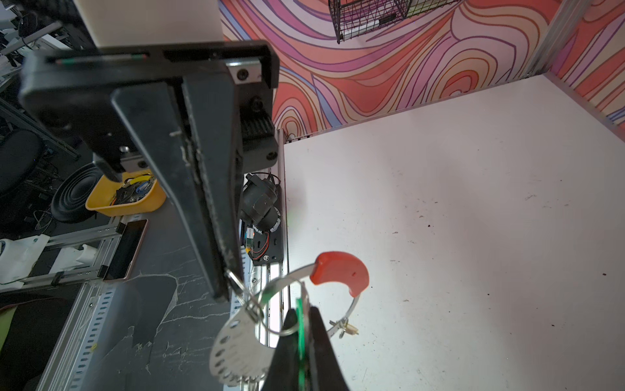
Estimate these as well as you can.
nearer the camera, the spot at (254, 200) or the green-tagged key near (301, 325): The green-tagged key near (301, 325)
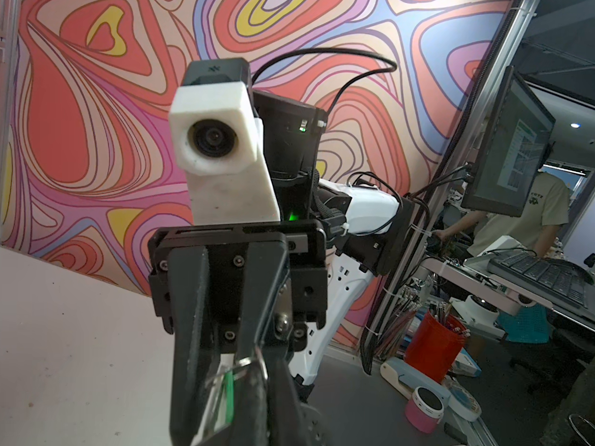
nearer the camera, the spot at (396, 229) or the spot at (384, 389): The spot at (396, 229)
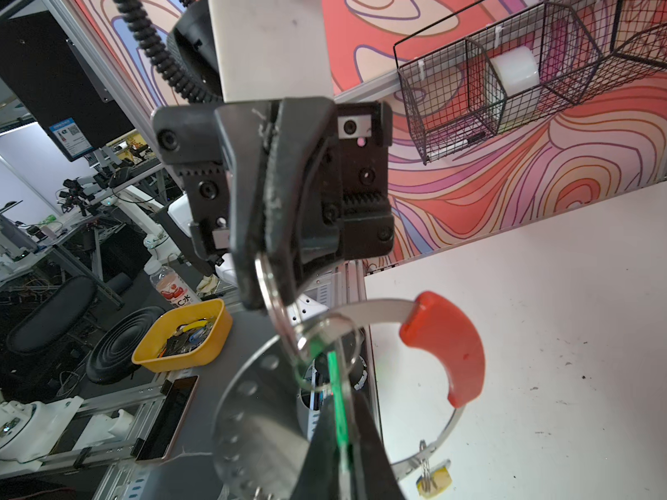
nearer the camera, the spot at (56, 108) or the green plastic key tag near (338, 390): The green plastic key tag near (338, 390)
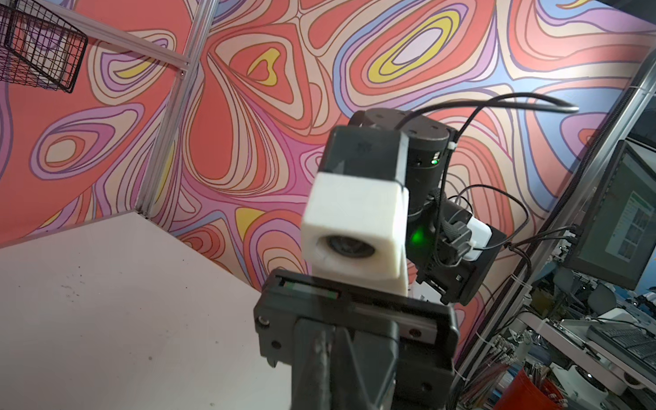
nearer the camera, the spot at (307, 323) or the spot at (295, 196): The spot at (307, 323)
